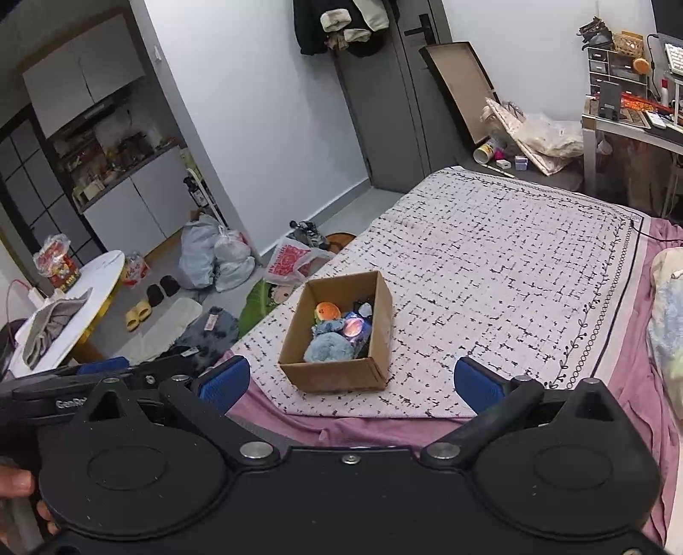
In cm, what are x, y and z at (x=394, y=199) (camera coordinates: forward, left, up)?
(191.1, -26.9, 50.3)

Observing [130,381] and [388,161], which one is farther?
[388,161]

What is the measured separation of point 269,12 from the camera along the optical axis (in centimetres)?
116.1

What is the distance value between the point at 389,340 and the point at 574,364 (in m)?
0.331

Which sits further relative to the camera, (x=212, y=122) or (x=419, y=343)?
(x=212, y=122)

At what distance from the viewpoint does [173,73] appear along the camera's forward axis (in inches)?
40.67

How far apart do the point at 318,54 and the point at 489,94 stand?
934 mm

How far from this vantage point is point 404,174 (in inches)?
72.45

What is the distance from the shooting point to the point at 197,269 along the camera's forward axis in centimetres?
162.5

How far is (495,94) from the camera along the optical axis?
43.33 inches

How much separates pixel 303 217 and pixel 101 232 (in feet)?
5.607

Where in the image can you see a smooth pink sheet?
(372, 431)

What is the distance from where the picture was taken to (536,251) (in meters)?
0.606

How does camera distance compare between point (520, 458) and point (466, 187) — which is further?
point (466, 187)

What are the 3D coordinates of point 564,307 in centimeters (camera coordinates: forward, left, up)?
(47.0, -37.6, -4.6)

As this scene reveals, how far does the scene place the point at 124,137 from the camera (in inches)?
82.37

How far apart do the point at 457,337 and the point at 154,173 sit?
255.8 centimetres

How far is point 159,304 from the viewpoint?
178.6cm
